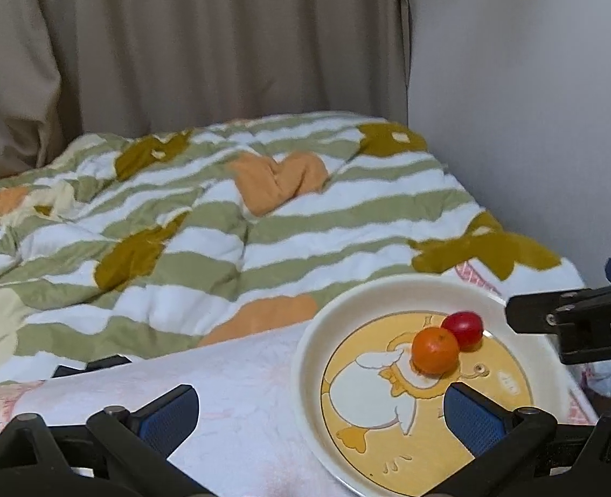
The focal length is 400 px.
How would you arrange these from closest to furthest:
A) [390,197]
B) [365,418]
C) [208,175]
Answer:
[365,418] < [390,197] < [208,175]

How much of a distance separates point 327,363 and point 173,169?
0.82m

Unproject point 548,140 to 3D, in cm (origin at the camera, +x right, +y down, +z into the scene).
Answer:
(51.1, -24.6, 72.8)

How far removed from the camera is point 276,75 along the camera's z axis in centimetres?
127.7

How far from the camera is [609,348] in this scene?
0.10 meters

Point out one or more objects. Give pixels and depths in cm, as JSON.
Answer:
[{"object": "pink-bordered white cloth", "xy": [235, 380], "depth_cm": 29.5}]

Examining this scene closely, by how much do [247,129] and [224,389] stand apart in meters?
0.97

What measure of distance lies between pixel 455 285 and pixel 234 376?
196mm

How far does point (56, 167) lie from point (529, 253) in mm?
1202

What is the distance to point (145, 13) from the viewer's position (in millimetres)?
1026

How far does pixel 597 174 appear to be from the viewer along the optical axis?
61.4 cm

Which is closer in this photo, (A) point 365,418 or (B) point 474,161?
(A) point 365,418

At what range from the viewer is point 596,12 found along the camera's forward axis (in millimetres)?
494

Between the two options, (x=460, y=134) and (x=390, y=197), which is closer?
(x=390, y=197)

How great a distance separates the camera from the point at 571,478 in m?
0.06

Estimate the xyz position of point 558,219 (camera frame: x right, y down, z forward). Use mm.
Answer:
(543, -78, 748)

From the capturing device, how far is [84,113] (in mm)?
1131

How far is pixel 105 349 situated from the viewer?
49.6 centimetres
